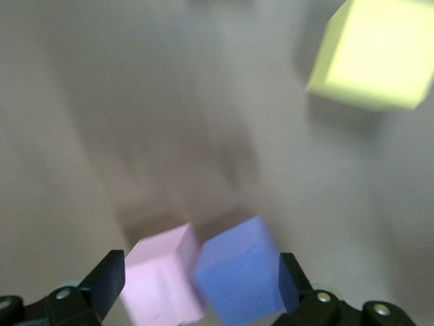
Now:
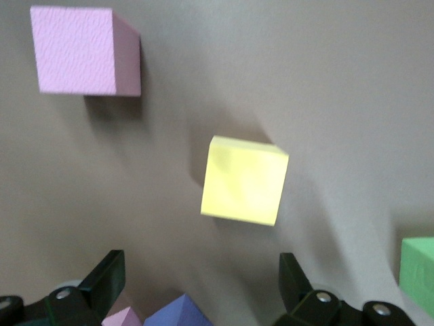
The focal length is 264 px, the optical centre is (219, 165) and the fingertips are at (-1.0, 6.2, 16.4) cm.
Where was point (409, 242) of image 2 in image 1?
out of view
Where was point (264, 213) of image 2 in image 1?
[410, 85]
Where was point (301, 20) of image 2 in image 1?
out of view
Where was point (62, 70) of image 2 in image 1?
out of view
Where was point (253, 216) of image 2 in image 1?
[395, 88]
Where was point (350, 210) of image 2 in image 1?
out of view
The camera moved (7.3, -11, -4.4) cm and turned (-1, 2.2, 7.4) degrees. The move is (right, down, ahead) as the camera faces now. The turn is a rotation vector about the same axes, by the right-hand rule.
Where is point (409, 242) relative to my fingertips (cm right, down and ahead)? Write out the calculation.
In image 1: out of view, so can't triangulate
Estimated depth ≈ 27.5 cm
Right of the camera ≈ 20.1 cm
Down from the camera ≈ 8.1 cm
Offset = (right, down, depth) - fingertips = (20.1, 8.1, 27.5) - (-1.0, 6.2, 16.4) = (21.1, 1.9, 11.1) cm
If I closed now, would that point be between the fingertips? no
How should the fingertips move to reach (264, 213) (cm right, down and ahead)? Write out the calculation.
In image 1: (410, 85)
Lens distortion: small
Corrected for the turn = (410, 85) rotated by (1, -2.2, -7.4) degrees = (384, 59)
Shift in y = 59 - 213 = -154 px
Pixels from centre = 59 - 165 = -106 px
Depth = (focal length · move down - pixels from centre · move ahead) / shift = (264 · (-11) - (-106) · (-4.4)) / (-154) = (-2904 - 466.4) / (-154) = -3370.4 / (-154) = 21.9 cm
Right of the camera = (x - centre x) · depth / focal length = (264 - 219) · 21.9 / 264 = 3.7 cm
Down from the camera = (y - centre y) · depth / focal length = (213 - 165) · 21.9 / 264 = 4.0 cm
Offset = (right, down, depth) - fingertips = (3.7, 4.0, 21.9) - (-1.0, 6.2, 16.4) = (4.7, -2.2, 5.5) cm
If I closed now, would that point be between the fingertips? no
